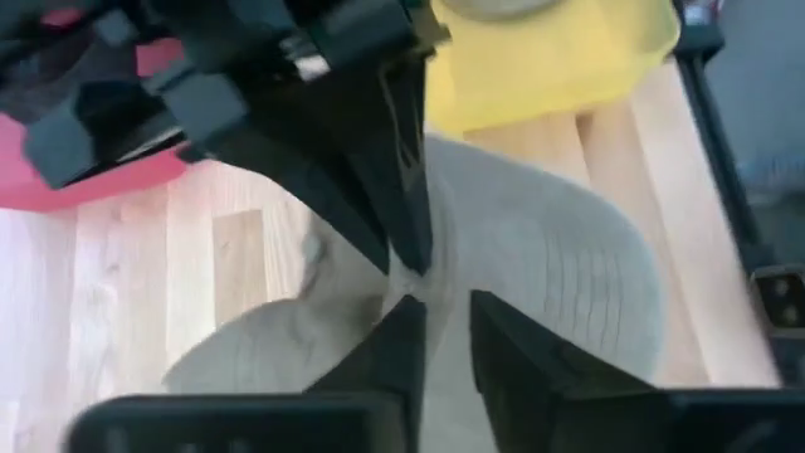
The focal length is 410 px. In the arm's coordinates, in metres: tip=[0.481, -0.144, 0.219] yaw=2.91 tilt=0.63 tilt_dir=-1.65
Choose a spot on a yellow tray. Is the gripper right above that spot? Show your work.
Yellow tray: at (562, 58)
Spot straight below the gripper: (450, 332)
Gap right in the image ≈ 0.106 m
Gap up in the image ≈ 0.234 m
Image right, in the arm's axes = (cos(yaw), sin(yaw)) = (cos(2.91), sin(2.91)) = (-0.973, 0.230)
Image up, in the arm's axes = (-sin(yaw), cos(yaw)) = (-0.230, -0.973)
Move = gap right · image right + gap up · image up = 0.106 · (-0.973, 0.230) + 0.234 · (-0.230, -0.973) = (-0.157, -0.203) m
Goal = tip + move = (0.481, -0.144) + (-0.157, -0.203) = (0.324, -0.347) m
Length of the move = √((-0.157)² + (-0.203)²) = 0.257 m
Lined up (within 0.02 m)? 0.257 ≥ 0.02, so no
